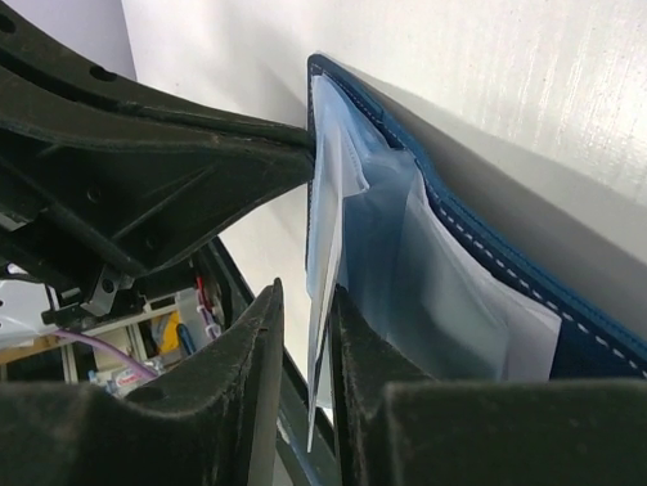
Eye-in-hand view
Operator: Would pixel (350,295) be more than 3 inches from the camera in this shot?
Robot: yes
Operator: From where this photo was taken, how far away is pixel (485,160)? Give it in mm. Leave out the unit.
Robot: 117
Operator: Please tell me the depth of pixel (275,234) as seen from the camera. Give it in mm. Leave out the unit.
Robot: 282
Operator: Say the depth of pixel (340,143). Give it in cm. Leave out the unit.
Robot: 13.7
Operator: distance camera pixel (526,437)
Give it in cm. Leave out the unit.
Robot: 3.2
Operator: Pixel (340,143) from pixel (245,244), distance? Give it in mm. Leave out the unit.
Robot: 228
